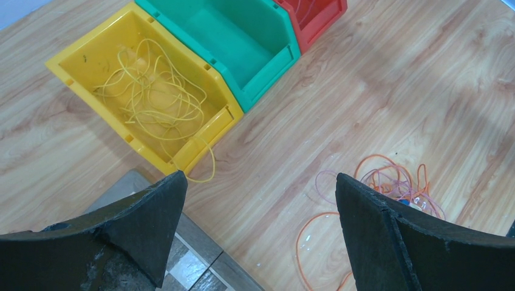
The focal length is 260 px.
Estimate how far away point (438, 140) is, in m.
0.397
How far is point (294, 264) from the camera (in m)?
0.324
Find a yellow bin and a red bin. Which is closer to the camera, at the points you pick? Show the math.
Yellow bin: pixel (84, 65), depth ≈ 29.6 cm
Red bin: pixel (310, 12), depth ≈ 41.1 cm
Compare the depths: 29.6 < 41.1
Closer: yellow bin
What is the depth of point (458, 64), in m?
0.441
